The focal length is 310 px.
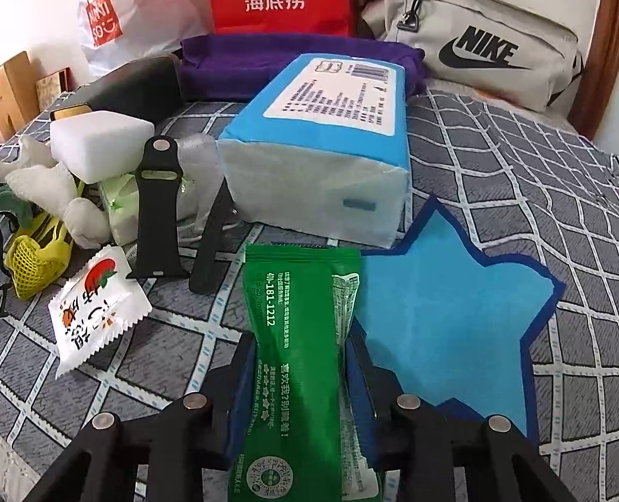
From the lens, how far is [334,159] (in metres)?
0.127

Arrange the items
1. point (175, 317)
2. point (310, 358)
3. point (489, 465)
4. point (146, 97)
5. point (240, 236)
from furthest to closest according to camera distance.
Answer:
point (146, 97) → point (240, 236) → point (175, 317) → point (310, 358) → point (489, 465)

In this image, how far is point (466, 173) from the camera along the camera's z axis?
20.8cm

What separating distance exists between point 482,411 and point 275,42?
0.496 metres

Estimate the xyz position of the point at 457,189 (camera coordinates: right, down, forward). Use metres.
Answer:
(0.104, -0.044, 0.196)

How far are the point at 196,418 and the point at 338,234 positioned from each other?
116 mm

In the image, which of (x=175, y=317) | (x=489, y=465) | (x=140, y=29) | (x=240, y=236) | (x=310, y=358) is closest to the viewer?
(x=489, y=465)

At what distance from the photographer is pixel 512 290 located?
13.4 cm

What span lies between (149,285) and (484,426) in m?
0.152

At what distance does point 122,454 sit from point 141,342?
0.076 metres

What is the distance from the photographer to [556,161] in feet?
0.819

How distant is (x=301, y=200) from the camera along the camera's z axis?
149 millimetres

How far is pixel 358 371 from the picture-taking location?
0.093m

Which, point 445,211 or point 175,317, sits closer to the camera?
point 175,317

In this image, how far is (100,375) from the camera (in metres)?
0.111

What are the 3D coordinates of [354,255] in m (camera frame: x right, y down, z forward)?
(0.021, 0.002, 0.145)

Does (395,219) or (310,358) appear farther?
(395,219)

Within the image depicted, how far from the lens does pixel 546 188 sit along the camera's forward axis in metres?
0.198

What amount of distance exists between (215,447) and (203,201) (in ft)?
0.487

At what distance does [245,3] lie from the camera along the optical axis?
1.180 ft

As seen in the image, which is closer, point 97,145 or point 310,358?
point 310,358

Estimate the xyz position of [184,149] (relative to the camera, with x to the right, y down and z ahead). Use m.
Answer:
(-0.097, -0.081, 0.218)

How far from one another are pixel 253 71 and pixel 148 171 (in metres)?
0.163
